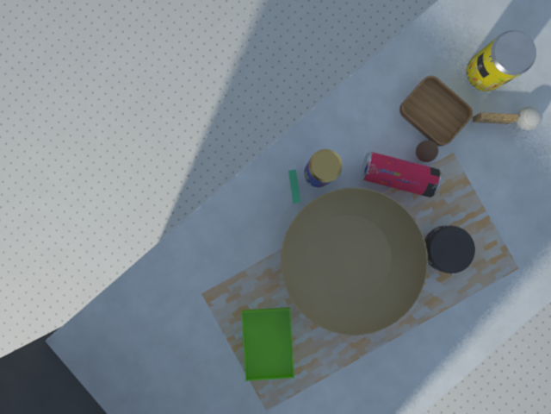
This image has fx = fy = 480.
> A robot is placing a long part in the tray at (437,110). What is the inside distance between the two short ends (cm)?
Roughly 10.5 cm
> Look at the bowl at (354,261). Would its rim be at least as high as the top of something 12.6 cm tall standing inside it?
No
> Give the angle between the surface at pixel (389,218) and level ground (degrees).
Roughly 41°
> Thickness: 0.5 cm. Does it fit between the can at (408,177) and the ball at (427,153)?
Yes
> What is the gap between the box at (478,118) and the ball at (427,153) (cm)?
Roughly 8.7 cm
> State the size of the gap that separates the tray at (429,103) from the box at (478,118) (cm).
Roughly 0.7 cm
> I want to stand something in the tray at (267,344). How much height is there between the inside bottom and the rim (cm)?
Roughly 1.4 cm
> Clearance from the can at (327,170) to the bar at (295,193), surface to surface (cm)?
Roughly 1.3 cm
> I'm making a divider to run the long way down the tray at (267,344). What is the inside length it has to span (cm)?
Roughly 11.9 cm
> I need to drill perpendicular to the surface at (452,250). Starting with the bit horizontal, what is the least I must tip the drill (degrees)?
Roughly 90°
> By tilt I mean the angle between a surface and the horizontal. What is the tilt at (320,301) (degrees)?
Roughly 36°
